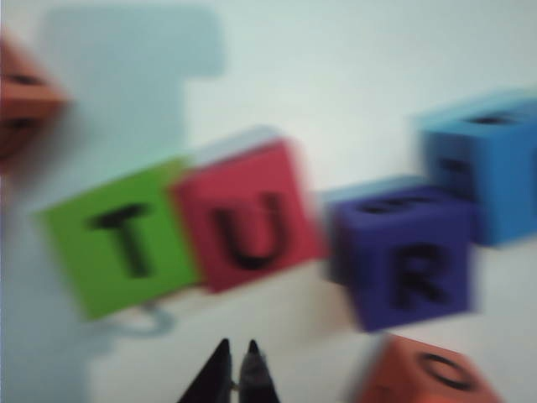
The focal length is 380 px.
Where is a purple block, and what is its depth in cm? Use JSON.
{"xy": [404, 239], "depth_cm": 15.3}
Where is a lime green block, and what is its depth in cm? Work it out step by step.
Pixel: (120, 241)
Edge pixels: (64, 265), (180, 222)
Size in pixels = √((180 - 64)² + (265 - 222)²) = 124 px
Actual size ≈ 4.9 cm
Distance = focal length · actual size / size in pixels = 380 · 4.9 / 124 = 15.0 cm
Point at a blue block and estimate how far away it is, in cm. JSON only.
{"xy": [480, 144], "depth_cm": 14.6}
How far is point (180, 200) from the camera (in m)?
0.148
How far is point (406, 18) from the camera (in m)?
0.180
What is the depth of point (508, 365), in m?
0.233
